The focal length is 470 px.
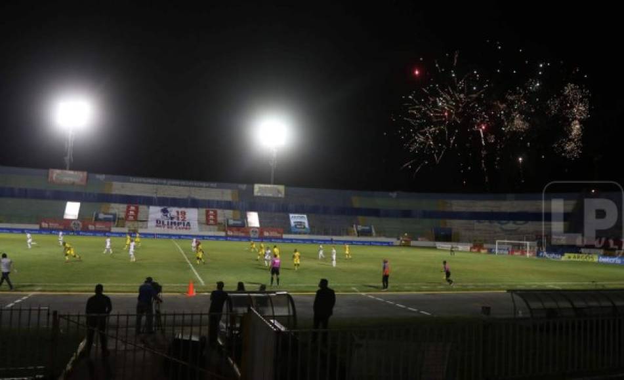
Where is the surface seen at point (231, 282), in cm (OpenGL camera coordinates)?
(-455, -523, -2672)

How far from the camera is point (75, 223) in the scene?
209 feet

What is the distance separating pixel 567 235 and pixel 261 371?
79362 mm

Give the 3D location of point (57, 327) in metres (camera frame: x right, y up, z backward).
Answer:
(-4.90, -2.66, -9.12)

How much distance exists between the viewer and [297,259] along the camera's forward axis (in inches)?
1344

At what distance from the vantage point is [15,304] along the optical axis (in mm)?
18219

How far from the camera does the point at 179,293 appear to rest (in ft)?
74.6

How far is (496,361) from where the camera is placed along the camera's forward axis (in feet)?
30.7

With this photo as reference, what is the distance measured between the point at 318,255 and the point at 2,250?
89.5ft

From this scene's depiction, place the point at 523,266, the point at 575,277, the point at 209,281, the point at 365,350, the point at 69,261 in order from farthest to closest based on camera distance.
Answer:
1. the point at 523,266
2. the point at 575,277
3. the point at 69,261
4. the point at 209,281
5. the point at 365,350

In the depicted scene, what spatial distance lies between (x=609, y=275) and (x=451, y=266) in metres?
13.4

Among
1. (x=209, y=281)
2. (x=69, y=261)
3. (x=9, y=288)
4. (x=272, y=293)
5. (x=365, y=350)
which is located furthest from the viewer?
(x=69, y=261)

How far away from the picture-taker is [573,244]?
73.1m

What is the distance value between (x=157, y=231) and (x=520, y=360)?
214ft

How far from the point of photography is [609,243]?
66.9 metres

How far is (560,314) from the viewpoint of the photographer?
1417cm

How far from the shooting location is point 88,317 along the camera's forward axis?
9.38 meters

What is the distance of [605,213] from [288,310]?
79010 millimetres

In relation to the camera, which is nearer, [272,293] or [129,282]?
[272,293]

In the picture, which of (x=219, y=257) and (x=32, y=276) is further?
(x=219, y=257)

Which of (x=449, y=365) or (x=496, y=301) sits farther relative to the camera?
(x=496, y=301)

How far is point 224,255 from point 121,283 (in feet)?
61.2

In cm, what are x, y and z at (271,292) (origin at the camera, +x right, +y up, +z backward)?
(-103, -263, -1216)
